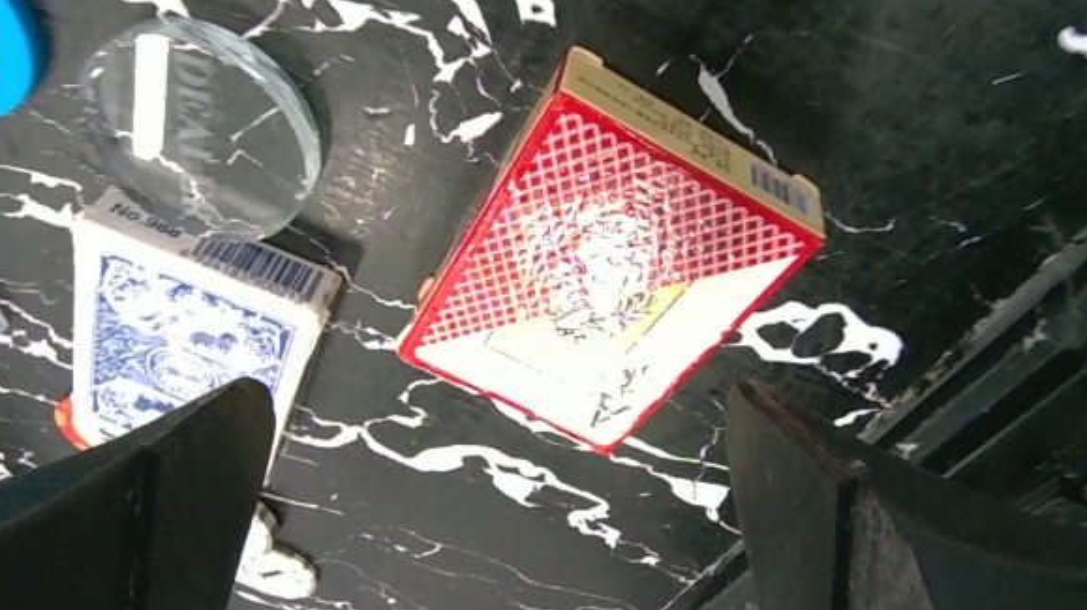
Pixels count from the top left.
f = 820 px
Input: To pick up the box seen at (643, 229), how wide is it across? Answer in a sentence.
Output: The width across the box seen at (643, 229) works out to 2.5 inches.
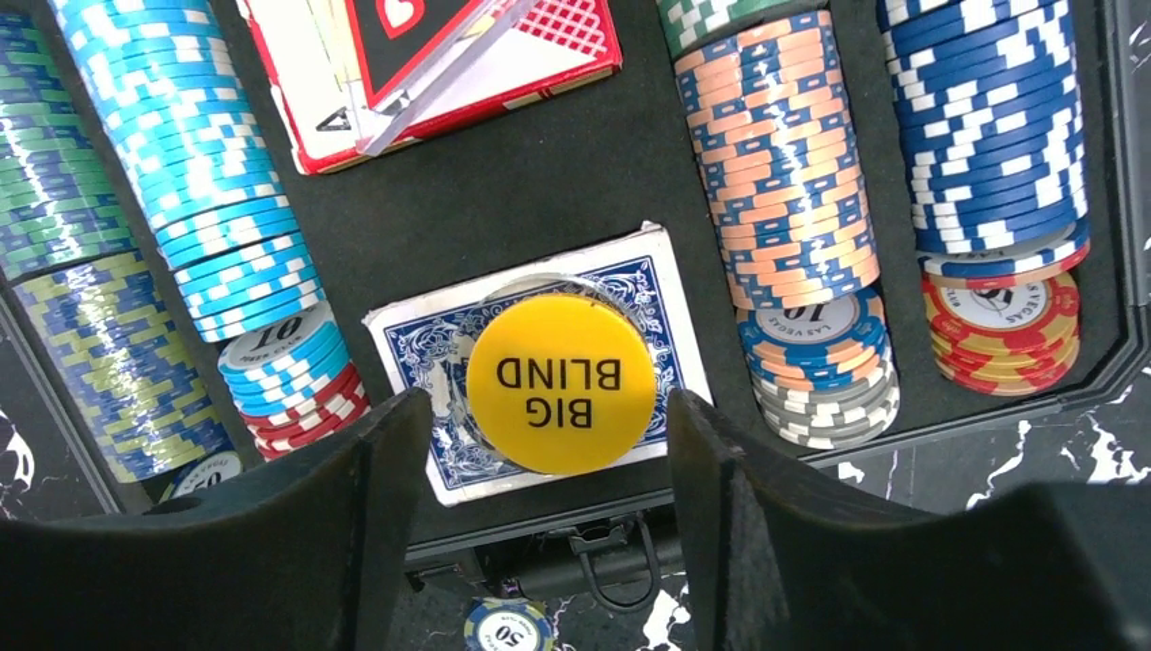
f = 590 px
Input: To pick up the yellow BIG BLIND button, how wide is it across? Answer in a sentence.
Output: The width across the yellow BIG BLIND button works out to 1.9 inches.
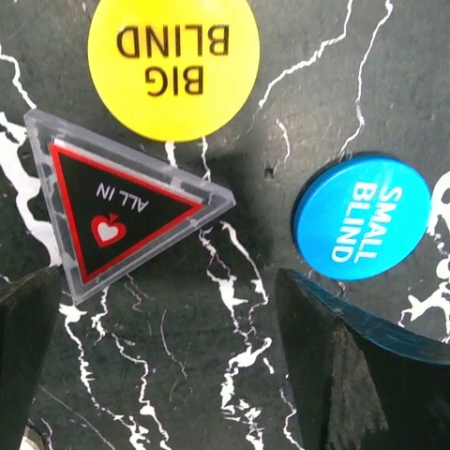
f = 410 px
Input: To pick up the blue button seen at (360, 215), how wide is it across? Answer in a sentence.
Output: The width across the blue button seen at (360, 215) works out to 1.9 inches.
